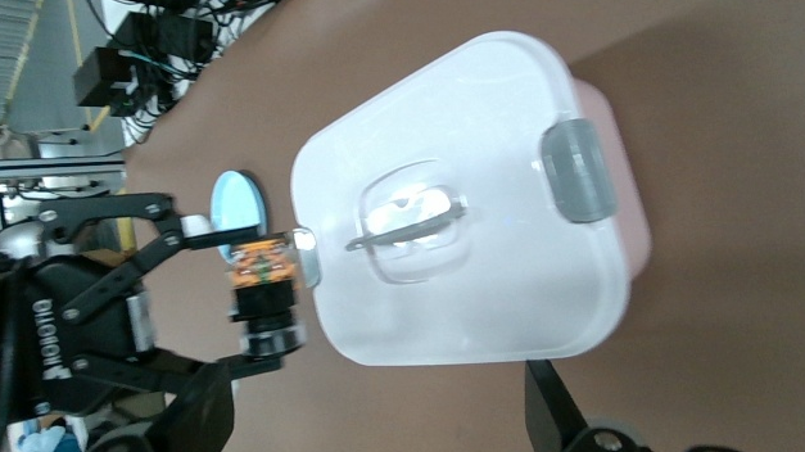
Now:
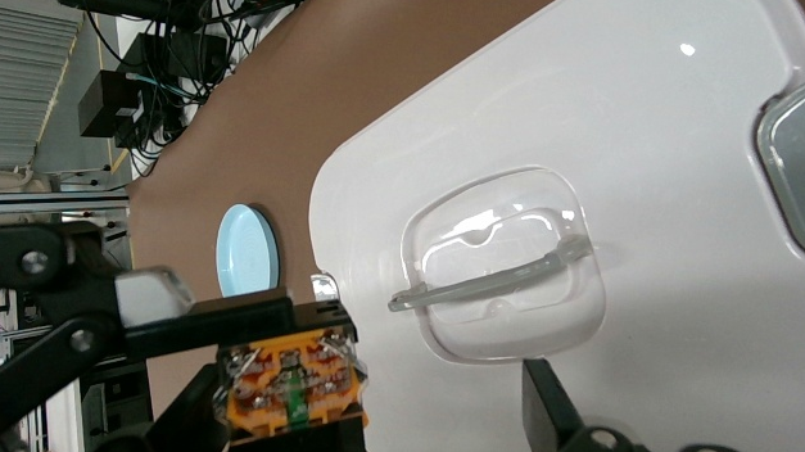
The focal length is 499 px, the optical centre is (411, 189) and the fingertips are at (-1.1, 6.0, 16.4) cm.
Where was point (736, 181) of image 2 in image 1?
[533, 174]
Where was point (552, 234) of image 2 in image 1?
[446, 202]
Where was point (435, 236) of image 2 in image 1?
[378, 202]
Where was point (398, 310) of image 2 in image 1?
[352, 249]
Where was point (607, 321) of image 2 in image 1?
[472, 255]
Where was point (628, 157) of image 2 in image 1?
[484, 156]
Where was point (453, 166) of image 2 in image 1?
[388, 156]
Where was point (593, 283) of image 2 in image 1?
[466, 231]
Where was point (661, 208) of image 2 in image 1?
[500, 187]
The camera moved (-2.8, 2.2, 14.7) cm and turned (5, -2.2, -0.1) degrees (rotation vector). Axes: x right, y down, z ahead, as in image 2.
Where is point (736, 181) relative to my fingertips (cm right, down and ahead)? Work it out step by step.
Same point in image 1: (533, 174)
Lens distortion: small
With the camera's turn undone = (533, 174) rotated by (-5, 2.2, 0.1) degrees = (554, 218)
Disparity in x = 554 − 736 = -182 px
Pixels from centre = 554 − 411 = 143 px
Depth = (focal length × move right − pixels from centre × move ahead) ÷ disparity = (499 × (-2.8) − 143 × 14.7) ÷ (-182) = (-1397.2 − 2102.1) ÷ (-182) = -3499.3 ÷ (-182) = 19.2 cm
Right of the camera ≈ 12.7 cm
Down from the camera ≈ -0.3 cm
From the fingertips = (right, down, depth) − fingertips = (12.7, -0.3, 19.2) − (-1.1, 6.0, 16.4) = (13.8, -6.3, 2.8) cm
Would closing now pinch that exact spot? no
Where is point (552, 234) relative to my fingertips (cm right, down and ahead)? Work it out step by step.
Same point in image 1: (446, 202)
Lens distortion: small
With the camera's turn undone = (446, 202) rotated by (-5, 2.2, 0.1) degrees = (466, 246)
Disparity in x = 466 − 552 = -86 px
Pixels from centre = 466 − 411 = 55 px
Depth = (focal length × move right − pixels from centre × move ahead) ÷ disparity = (499 × (-2.8) − 55 × 14.7) ÷ (-86) = (-1397.2 − 808.5) ÷ (-86) = -2205.7 ÷ (-86) = 25.6 cm
Right of the camera = (x − centre x) × depth ÷ focal length = (552 − 411) × 25.6 ÷ 499 = 7.2 cm
Down from the camera = (y − centre y) × depth ÷ focal length = (234 − 189) × 25.6 ÷ 499 = 2.3 cm
From the fingertips = (right, down, depth) − fingertips = (7.2, 2.3, 25.6) − (-1.1, 6.0, 16.4) = (8.3, -3.7, 9.2) cm
Would closing now pinch that exact spot? no
